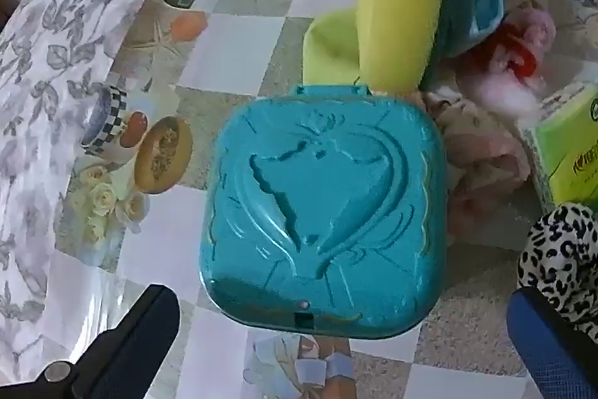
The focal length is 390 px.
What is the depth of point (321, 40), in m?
0.229
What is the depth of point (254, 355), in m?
0.190
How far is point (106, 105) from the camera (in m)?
0.237
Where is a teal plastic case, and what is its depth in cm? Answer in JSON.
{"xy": [322, 235], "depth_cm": 11.5}
